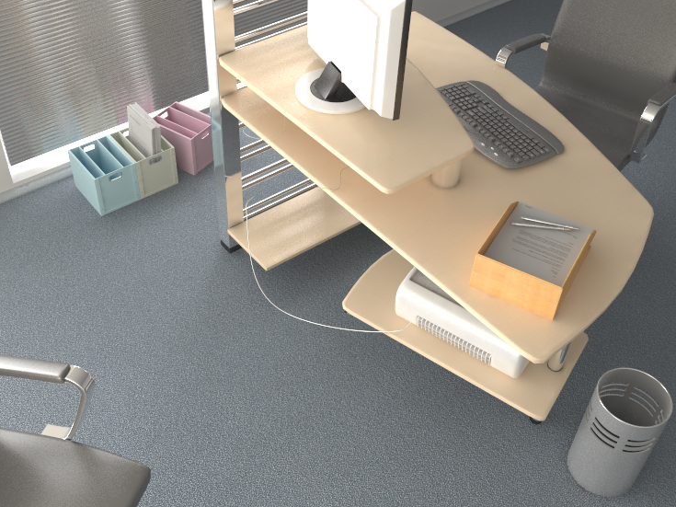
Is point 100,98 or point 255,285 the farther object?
point 100,98

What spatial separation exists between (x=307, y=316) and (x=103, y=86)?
1405 millimetres

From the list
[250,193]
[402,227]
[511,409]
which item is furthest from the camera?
[250,193]

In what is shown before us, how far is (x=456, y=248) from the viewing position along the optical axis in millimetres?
2233

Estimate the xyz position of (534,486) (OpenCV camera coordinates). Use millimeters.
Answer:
(605, 716, 2552)

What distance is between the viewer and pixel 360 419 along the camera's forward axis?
106 inches

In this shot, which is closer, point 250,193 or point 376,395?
point 376,395

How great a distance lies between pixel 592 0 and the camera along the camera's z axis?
3.01 m

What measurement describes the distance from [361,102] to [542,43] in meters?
1.14

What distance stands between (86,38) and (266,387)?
65.0 inches

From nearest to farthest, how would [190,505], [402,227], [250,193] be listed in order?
1. [402,227]
2. [190,505]
3. [250,193]

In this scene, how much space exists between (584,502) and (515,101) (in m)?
1.30

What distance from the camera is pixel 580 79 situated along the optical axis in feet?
10.4

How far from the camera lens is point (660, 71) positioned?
2.95 meters

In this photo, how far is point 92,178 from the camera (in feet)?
10.6

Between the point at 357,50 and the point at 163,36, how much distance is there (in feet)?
5.14

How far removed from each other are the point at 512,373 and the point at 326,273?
954 mm

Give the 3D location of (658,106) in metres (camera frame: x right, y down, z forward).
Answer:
(1.04, -0.48, 2.69)

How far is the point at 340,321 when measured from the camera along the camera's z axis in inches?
118

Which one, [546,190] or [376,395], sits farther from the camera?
[376,395]

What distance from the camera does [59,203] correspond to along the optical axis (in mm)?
3400

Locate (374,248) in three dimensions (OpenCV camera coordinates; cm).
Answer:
(15, -2, 328)

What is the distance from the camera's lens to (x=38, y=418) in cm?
264
